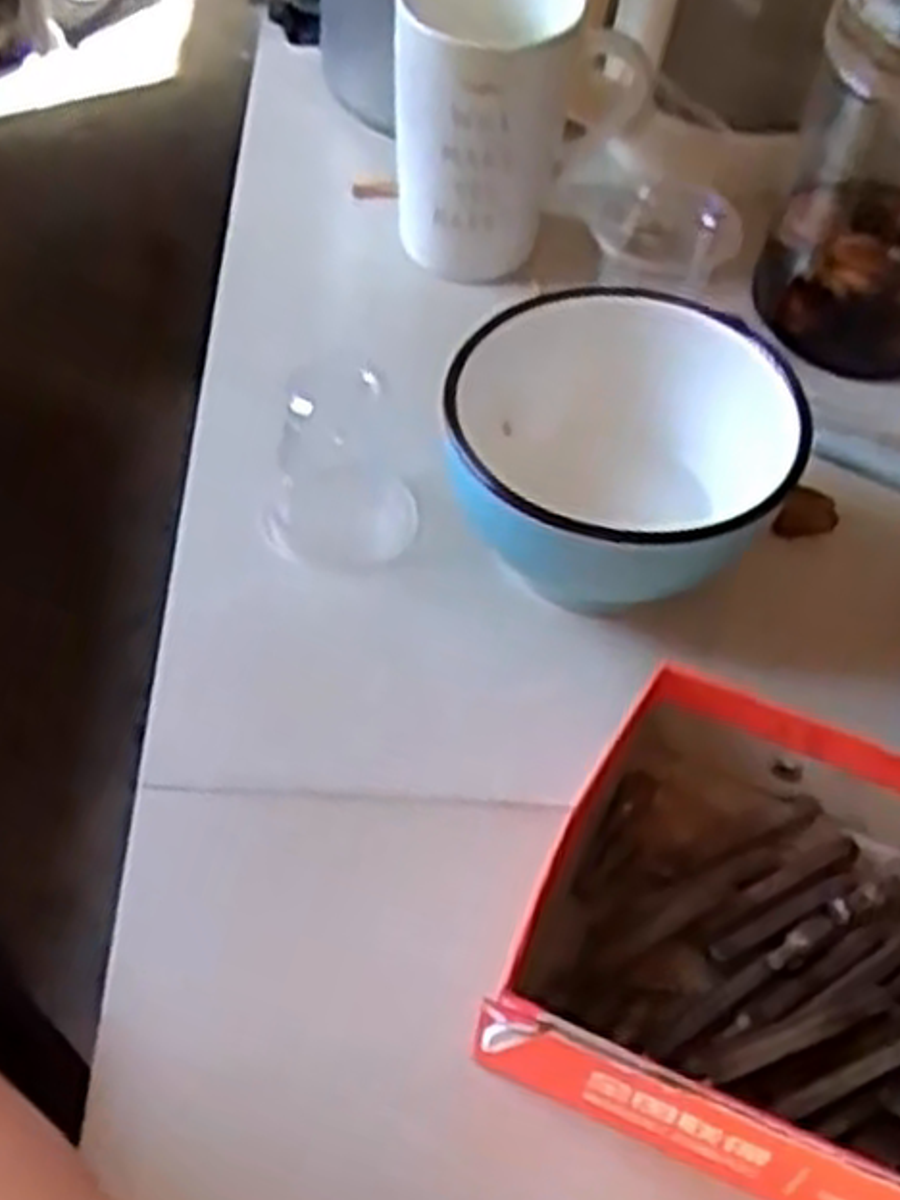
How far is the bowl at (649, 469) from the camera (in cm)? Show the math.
Edges: (444, 448), (812, 448)
Actual size: about 15.0 cm
Apparent size = 812 - 444 = 368 px
Focal length: about 1390 px
Distance from the camera = focal length * actual size / apparent size = 1390 * 15.0 / 368 = 56.7 cm
